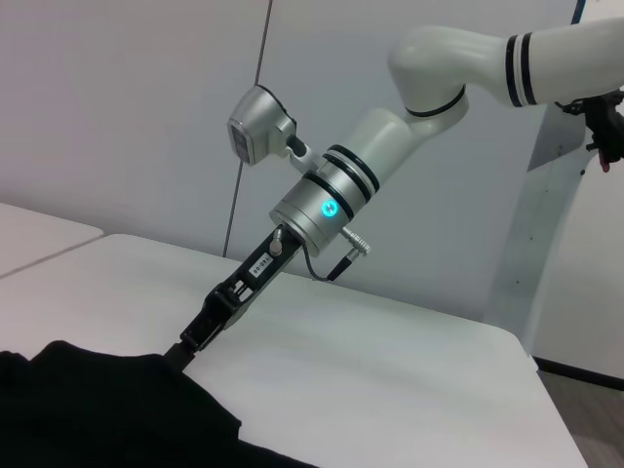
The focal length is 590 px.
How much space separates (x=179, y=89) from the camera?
32.18 inches

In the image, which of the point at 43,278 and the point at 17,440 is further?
the point at 43,278

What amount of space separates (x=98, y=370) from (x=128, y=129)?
46.6 cm

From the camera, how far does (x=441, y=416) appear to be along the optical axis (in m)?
0.520

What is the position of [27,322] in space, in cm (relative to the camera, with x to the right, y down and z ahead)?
(-24.6, 7.6, 53.2)

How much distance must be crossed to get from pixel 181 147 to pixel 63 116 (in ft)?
0.561

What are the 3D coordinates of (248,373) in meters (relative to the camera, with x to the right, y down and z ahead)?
(-0.050, 0.121, 0.525)

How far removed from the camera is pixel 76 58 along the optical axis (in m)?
0.820

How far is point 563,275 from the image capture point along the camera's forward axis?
205.0cm

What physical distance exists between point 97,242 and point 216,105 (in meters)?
0.244

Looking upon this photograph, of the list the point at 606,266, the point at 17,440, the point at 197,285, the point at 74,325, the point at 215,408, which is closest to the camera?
the point at 17,440

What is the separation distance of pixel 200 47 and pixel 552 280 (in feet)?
5.436

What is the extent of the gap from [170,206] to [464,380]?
1.558ft

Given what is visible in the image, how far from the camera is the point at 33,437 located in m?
0.367

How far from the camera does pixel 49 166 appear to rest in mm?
860

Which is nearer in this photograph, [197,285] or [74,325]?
[74,325]

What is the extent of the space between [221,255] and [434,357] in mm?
351

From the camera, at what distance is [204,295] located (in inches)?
26.88

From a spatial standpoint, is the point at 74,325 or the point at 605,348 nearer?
the point at 74,325

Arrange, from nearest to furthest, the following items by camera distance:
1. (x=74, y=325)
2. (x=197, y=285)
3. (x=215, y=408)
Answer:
(x=215, y=408)
(x=74, y=325)
(x=197, y=285)

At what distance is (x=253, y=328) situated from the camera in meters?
0.623

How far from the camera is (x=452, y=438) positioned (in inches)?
19.29

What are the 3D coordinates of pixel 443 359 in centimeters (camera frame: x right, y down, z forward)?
(15.0, 13.3, 64.8)
